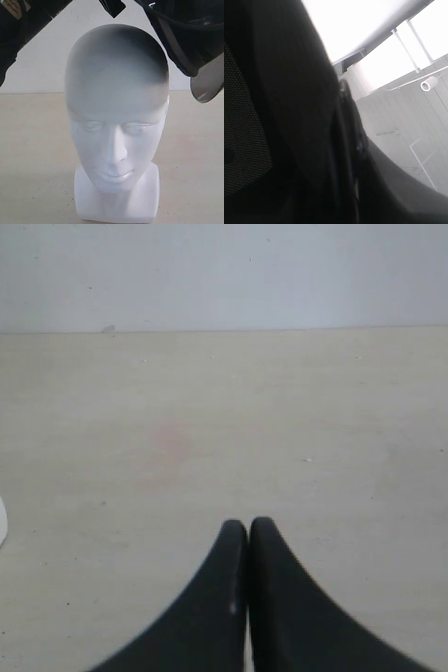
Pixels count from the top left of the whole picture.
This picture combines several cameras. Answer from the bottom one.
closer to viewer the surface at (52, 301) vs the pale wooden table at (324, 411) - The pale wooden table at (324, 411)
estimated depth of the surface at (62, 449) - 46.3 cm
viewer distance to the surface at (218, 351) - 61.7 cm
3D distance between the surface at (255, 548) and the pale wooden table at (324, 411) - 40.5 cm
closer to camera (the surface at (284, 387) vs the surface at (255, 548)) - The surface at (255, 548)
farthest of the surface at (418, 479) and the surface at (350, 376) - The surface at (350, 376)
